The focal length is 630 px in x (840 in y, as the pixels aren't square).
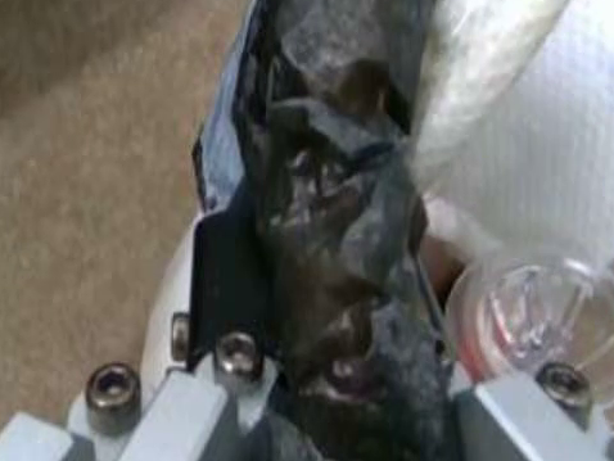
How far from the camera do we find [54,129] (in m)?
0.437

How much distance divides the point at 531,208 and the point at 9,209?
34.1 cm

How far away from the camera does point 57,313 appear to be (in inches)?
15.58

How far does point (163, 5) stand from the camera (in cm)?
50.5

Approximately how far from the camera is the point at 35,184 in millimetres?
420

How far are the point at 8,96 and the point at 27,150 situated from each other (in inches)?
1.47

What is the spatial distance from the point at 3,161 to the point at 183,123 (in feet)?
0.434

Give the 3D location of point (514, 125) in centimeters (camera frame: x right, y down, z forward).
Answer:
(6.0, -2.4, 19.3)

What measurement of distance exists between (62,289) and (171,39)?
0.594ft

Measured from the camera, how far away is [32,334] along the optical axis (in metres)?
0.386

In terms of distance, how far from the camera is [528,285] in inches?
7.42

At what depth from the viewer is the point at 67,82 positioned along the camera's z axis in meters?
0.453

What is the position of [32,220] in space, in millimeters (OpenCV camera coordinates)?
(-188, -5, 410)

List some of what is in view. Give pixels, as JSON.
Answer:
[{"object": "clear cup", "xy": [550, 337]}]

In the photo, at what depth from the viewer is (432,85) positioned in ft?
0.373
